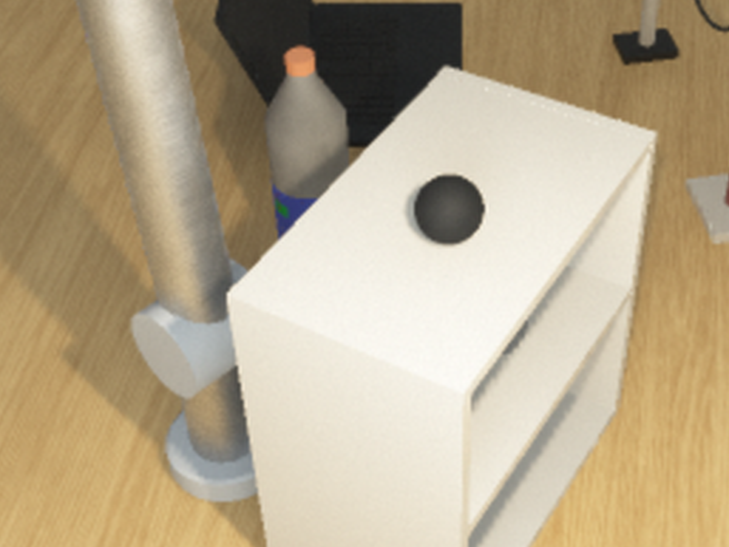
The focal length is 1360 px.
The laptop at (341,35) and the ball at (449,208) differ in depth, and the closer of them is the ball.
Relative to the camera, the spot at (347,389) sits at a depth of 1.07m.
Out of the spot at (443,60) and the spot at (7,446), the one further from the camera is the spot at (443,60).
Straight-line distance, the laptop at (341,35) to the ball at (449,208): 0.96m.
